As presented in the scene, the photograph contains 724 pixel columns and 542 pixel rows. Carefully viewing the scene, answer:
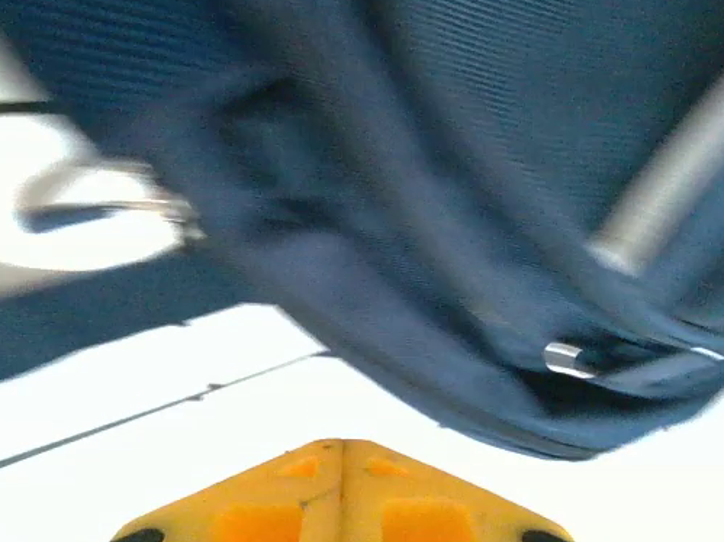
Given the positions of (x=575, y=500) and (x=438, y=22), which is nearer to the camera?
(x=438, y=22)

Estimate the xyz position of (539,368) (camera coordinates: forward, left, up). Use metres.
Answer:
(0.189, -0.057, -0.032)

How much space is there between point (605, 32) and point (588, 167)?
0.042 meters

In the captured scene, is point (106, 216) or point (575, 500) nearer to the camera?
point (106, 216)

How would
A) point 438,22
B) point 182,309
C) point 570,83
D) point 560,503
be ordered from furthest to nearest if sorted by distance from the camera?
point 560,503, point 182,309, point 570,83, point 438,22

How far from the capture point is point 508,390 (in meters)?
0.191

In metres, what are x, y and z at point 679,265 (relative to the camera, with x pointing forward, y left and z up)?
(0.165, -0.089, 0.001)

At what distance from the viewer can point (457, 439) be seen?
0.885ft

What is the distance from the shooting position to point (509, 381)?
0.627 ft

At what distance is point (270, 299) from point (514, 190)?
87 millimetres

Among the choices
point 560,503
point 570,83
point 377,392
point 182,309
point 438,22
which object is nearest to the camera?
point 438,22

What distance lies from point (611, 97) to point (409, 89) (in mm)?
64

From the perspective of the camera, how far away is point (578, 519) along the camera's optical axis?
13.08 inches

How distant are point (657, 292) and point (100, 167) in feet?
0.543

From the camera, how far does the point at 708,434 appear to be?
420mm

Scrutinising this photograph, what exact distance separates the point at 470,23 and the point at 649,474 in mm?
338

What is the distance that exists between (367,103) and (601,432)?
0.459 feet

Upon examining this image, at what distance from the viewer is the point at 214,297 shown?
0.191 meters

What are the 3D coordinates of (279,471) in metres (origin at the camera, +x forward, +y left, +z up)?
(0.078, 0.011, -0.027)

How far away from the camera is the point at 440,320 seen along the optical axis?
7.12 inches

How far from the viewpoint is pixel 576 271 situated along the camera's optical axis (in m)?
0.160

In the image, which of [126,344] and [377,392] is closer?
[126,344]

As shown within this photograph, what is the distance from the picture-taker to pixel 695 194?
16.6 cm
